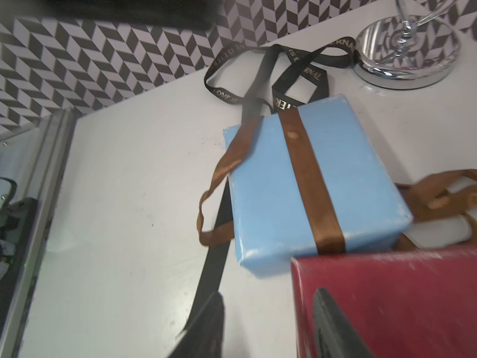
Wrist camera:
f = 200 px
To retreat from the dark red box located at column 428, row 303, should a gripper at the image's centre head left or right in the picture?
left
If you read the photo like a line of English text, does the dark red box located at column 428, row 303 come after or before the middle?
after
